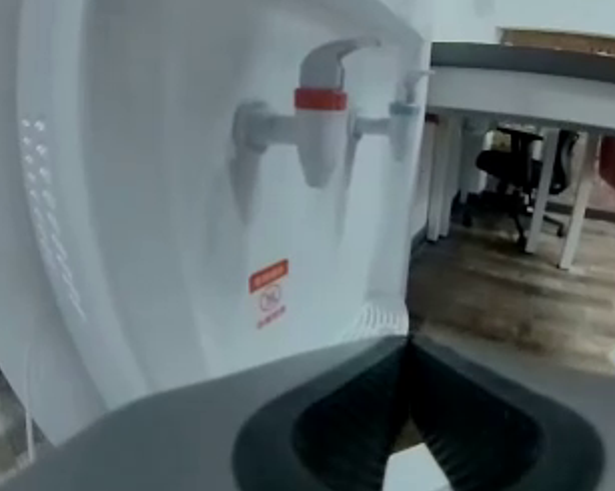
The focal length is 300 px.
If you stretched a string from the point at column 519, row 39 straight to the point at column 385, row 397, how long would it be? (in mm) Reply in plain English.
Roughly 2496 mm.

Estimate the camera's range to the point at column 519, row 39. (in mm) Reply in plain English.
The depth is 1462 mm.

How far away does the point at column 385, row 397 sit from the point where this was shot? (in mm) Reply in plain English.
Looks like 96 mm.

What's the 3D distance the point at column 299, row 371 to the point at column 275, row 369? (in mm) Reply in plain English.
7 mm or so.

Assess if the point at column 293, row 373 is at a larger distance from the camera than the point at column 511, row 15. Reply YES or NO.
NO

